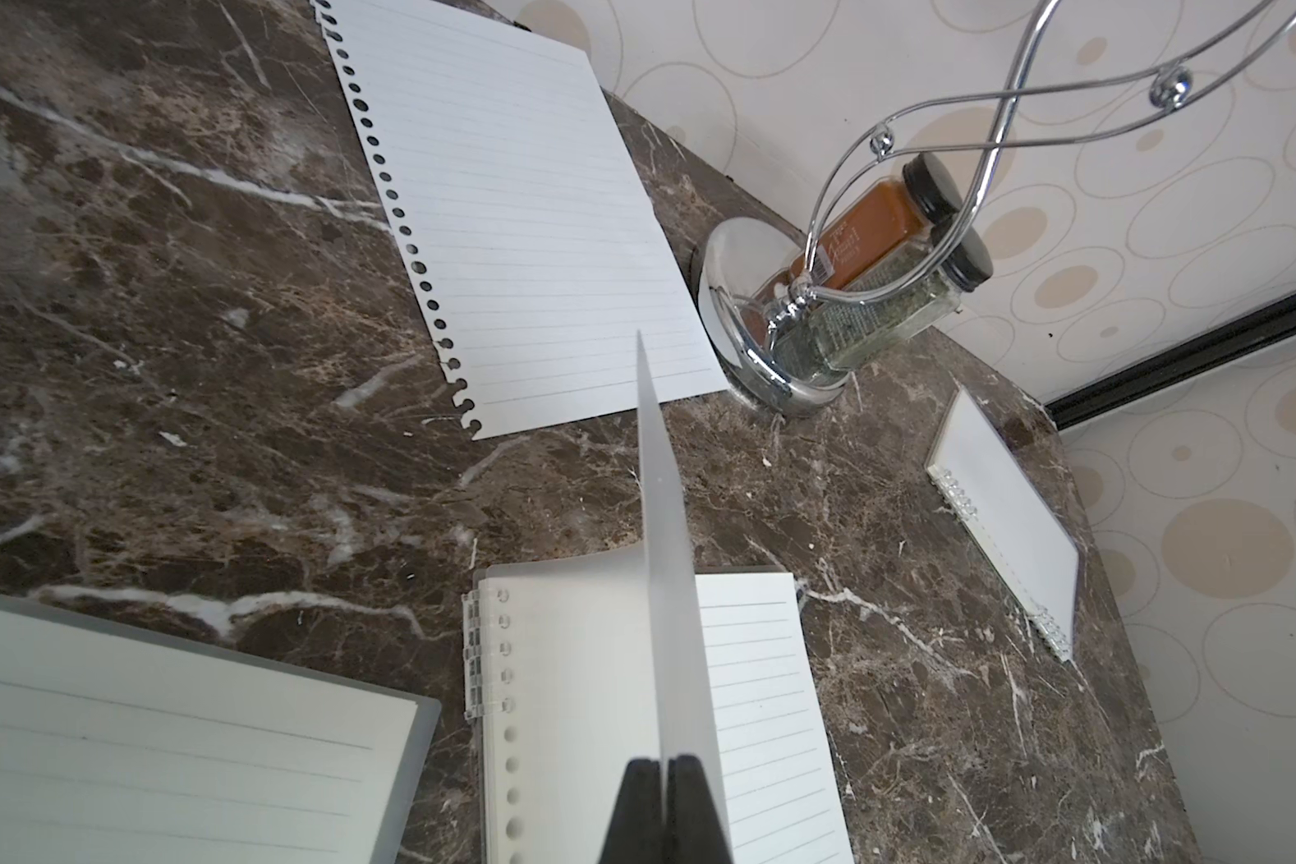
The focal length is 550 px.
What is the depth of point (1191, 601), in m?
0.62
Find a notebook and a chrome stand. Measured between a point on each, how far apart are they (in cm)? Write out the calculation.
Notebook: pixel (979, 478), depth ≈ 50.7 cm
Chrome stand: pixel (749, 248), depth ≈ 39.2 cm
Difference in the image plane ≈ 27.7 cm
Depth difference = 50.7 - 39.2 = 11.5 cm
Total distance = √(difference in the image plane² + depth difference²) = √(27.7² + 11.5²) = 30.0 cm
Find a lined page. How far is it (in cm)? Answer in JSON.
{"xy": [519, 211], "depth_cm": 30.4}
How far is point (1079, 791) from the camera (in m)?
0.43
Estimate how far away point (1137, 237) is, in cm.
54.9
